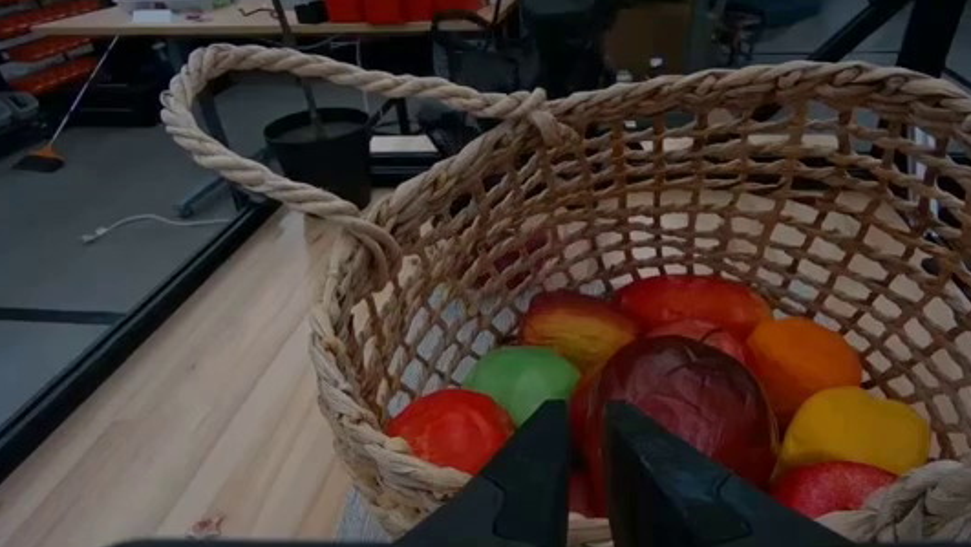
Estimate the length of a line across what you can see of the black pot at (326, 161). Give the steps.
True span: about 10.0 cm
Opposite edges: (275, 157), (368, 157)
Span in the image = 368 - 275 = 93 px
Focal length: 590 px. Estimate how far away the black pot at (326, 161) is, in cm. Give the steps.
Depth = focal length * true span / span in the image = 590 * 10.0 / 93 = 63.4 cm
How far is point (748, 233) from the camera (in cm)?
37.3
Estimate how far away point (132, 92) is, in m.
3.757
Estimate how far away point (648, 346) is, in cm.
24.9
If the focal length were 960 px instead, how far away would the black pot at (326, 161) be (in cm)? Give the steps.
Depth = focal length * true span / span in the image = 960 * 10.0 / 93 = 103.2 cm
